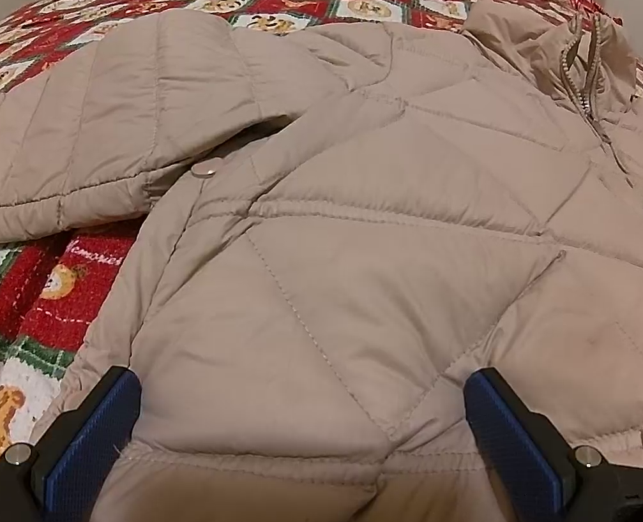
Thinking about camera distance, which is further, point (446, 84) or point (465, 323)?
point (446, 84)

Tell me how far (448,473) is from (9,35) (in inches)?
30.03

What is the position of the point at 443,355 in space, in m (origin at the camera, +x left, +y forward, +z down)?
(-0.031, 0.093, 0.024)

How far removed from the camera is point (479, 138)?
0.586 ft

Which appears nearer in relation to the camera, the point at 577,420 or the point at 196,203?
the point at 577,420

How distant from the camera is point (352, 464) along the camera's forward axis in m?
0.080

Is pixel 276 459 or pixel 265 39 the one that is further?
pixel 265 39

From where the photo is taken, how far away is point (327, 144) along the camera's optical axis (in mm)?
148

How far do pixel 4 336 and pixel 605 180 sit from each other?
0.314 meters

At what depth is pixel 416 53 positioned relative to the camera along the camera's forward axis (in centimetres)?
24.6

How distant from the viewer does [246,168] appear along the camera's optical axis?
0.136m

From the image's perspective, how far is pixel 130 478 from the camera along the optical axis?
7.2 cm

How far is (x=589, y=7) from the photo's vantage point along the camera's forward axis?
1.001 m

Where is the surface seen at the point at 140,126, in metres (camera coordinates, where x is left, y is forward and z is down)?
(0.081, 0.158, -0.061)

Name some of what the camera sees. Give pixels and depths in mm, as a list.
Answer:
- metal zip [587,104]: 245 mm
- beige quilted puffer jacket [361,277]: 106 mm
- small metal snap [207,168]: 146 mm

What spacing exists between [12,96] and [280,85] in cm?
20.9

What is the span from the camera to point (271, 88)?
6.75 inches

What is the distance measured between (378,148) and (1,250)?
0.183 meters
